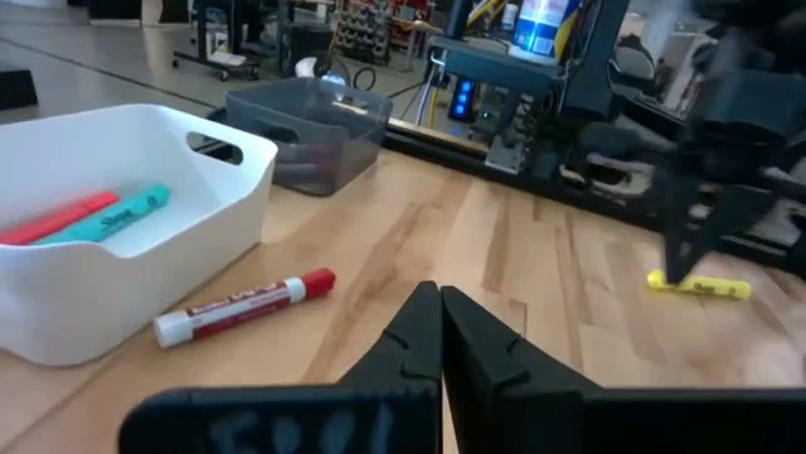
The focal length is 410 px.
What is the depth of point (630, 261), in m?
0.464
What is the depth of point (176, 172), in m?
0.357
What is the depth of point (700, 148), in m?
0.290
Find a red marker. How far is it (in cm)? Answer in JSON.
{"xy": [185, 325], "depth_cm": 23.4}
